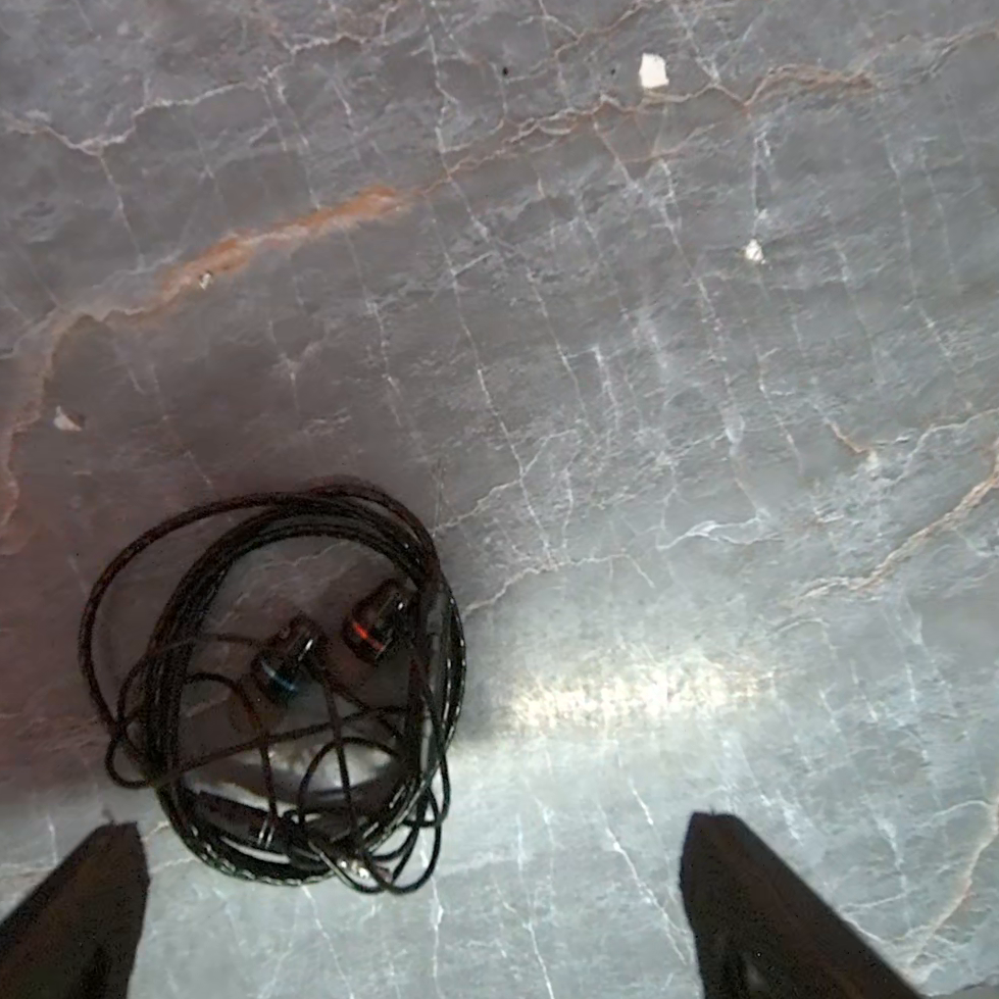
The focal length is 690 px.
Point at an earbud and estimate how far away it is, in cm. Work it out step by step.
Location: (379, 614)
Edges: (353, 651), (404, 583)
Apparent size = √((404 − 353)² + (651 − 583)²) = 85 px
Physical size ≈ 1.7 cm
Distance from the camera = focal length × physical size ÷ apparent size = 690 × 1.7 ÷ 85 = 13.8 cm
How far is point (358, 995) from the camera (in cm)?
15.4
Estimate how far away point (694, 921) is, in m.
0.09
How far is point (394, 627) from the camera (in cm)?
14.7
